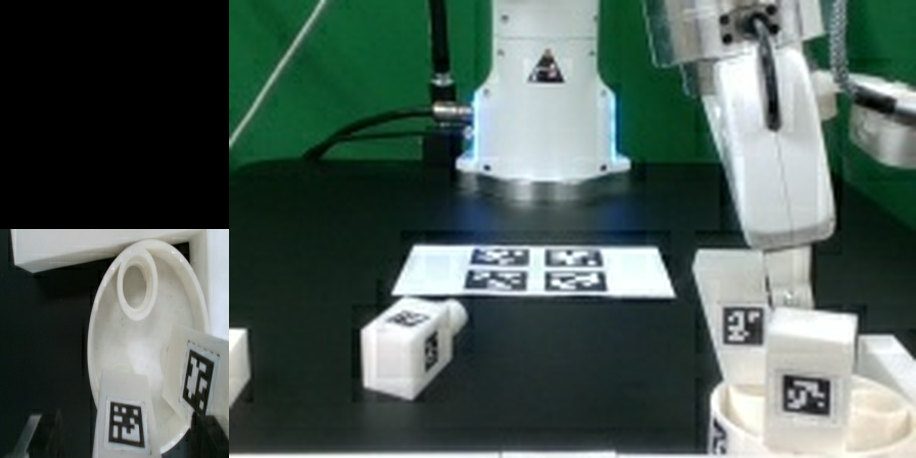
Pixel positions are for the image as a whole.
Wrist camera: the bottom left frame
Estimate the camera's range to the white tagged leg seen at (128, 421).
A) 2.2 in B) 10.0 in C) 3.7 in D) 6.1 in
C)
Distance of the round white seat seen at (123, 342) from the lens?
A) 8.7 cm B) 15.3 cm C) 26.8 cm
B)
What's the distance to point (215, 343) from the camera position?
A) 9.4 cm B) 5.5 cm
A)
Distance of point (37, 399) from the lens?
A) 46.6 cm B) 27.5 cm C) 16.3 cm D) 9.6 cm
C)
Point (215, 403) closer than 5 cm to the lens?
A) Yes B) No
B)
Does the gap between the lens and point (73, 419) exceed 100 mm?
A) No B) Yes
B)
